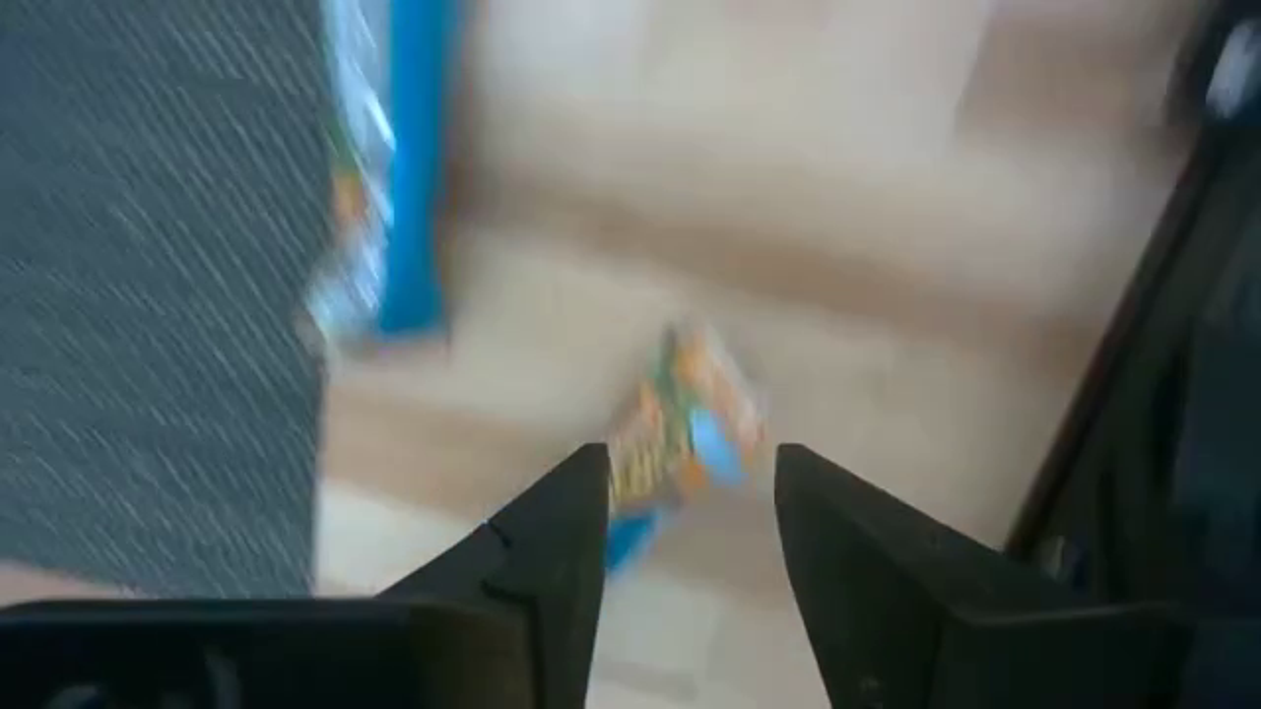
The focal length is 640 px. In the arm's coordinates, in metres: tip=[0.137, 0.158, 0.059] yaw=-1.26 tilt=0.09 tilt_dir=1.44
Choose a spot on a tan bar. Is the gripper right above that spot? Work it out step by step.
Tan bar: at (670, 444)
Spot straight below the gripper: (693, 339)
Offset right in the image ~ -0.006 m
Offset up in the image ~ -0.028 m
Image right, in the arm's axes = (cos(yaw), sin(yaw)) = (cos(-1.26), sin(-1.26)) = (0.306, -0.952)
Image up, in the arm's axes = (-sin(yaw), cos(yaw)) = (0.952, 0.306)
Move = offset right * image right + offset up * image up = -0.006 * (0.306, -0.952) + (-0.028) * (0.952, 0.306) = (-0.028, -0.003) m
Goal = tip + move = (0.137, 0.158) + (-0.028, -0.003) = (0.109, 0.155) m
Distance to move = sqrt((-0.028)**2 + (-0.003)**2) = 0.028 m
Lined up (within 0.02 m)? 0.028 >= 0.02, so no
